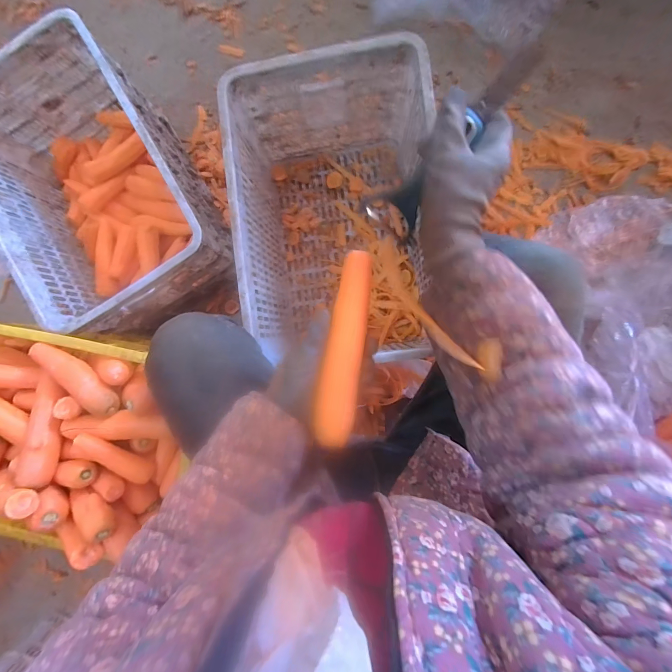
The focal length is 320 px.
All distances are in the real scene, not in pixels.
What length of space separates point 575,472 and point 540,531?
0.159 ft

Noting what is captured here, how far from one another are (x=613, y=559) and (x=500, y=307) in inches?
6.26

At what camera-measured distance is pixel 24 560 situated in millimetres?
965

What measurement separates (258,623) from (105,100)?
107.3 centimetres

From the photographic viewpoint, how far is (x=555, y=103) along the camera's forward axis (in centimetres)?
80.1

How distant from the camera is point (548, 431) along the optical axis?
0.223 m

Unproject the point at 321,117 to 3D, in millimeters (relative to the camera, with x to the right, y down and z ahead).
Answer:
(-31, -467, 682)

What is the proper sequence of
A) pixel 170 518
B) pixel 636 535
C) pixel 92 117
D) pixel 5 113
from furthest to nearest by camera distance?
pixel 92 117 → pixel 5 113 → pixel 170 518 → pixel 636 535

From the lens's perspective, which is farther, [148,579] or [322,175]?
[322,175]

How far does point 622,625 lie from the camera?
0.479ft

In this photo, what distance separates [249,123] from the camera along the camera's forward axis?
25.13 inches

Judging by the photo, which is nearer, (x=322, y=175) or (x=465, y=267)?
(x=465, y=267)

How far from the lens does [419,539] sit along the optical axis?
19.7 cm

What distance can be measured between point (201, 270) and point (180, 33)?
68.4cm

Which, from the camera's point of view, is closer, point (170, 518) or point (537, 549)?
point (537, 549)

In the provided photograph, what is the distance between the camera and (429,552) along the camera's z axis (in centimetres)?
18.8

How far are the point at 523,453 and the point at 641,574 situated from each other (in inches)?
3.30

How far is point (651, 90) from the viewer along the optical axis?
2.656ft

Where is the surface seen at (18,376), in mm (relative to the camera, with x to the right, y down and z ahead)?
(-622, 80, 626)

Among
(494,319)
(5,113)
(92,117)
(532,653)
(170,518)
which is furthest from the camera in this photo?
(92,117)

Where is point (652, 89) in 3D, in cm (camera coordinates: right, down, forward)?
(80.2, -62.4, 80.9)

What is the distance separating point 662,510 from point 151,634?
0.963 ft

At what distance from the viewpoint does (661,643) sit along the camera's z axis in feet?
0.442
